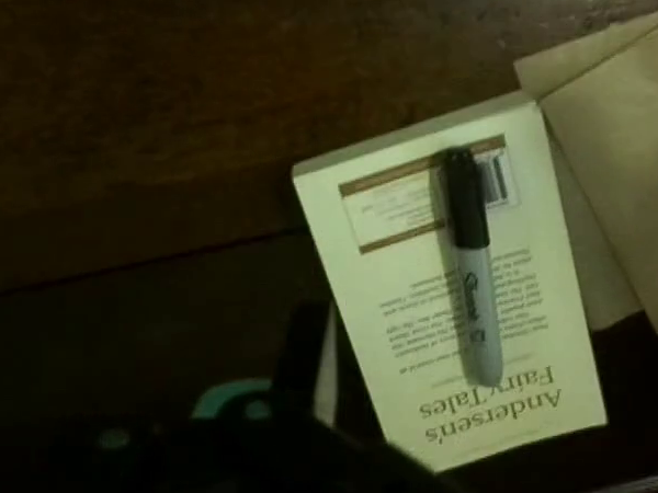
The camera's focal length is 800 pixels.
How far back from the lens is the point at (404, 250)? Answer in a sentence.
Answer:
The photo places the point at (404, 250) at a depth of 41.3 cm.
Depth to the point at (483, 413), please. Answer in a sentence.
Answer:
The depth of the point at (483, 413) is 45.9 cm.
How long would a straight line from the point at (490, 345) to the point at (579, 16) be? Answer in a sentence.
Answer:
The vector from the point at (490, 345) to the point at (579, 16) has a length of 17.4 cm.
